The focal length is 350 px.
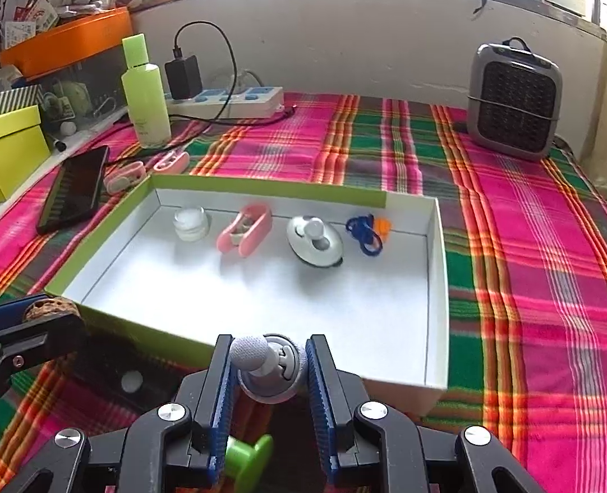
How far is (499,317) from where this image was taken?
196mm

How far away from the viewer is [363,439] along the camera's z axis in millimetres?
73

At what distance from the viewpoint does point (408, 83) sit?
1.814 feet

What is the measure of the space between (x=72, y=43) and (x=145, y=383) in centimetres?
58.0

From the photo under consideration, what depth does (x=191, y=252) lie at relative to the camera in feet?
0.830

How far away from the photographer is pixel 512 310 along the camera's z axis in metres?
0.199

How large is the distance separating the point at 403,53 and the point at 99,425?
64.5cm

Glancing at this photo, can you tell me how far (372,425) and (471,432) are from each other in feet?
0.084

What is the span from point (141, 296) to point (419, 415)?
0.194 meters

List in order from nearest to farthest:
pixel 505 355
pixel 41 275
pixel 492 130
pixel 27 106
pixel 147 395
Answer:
pixel 147 395, pixel 505 355, pixel 41 275, pixel 492 130, pixel 27 106

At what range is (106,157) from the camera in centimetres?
37.8

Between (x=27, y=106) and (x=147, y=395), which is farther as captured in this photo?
(x=27, y=106)

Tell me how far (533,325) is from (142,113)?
457mm

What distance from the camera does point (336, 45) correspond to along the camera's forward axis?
53.9 centimetres

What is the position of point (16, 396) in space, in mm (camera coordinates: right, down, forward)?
(-192, 101, 156)

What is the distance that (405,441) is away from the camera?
6.7 centimetres

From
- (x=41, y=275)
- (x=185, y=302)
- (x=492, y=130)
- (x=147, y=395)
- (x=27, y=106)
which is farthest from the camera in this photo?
(x=27, y=106)

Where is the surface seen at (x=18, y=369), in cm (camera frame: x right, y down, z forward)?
(-10.8, 4.7, 9.2)

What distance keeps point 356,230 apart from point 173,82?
40.8 cm

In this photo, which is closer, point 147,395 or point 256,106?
point 147,395

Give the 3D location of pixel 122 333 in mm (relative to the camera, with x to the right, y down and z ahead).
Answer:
(-103, 50, 173)

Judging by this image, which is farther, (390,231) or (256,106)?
(256,106)

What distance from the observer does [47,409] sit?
0.153m
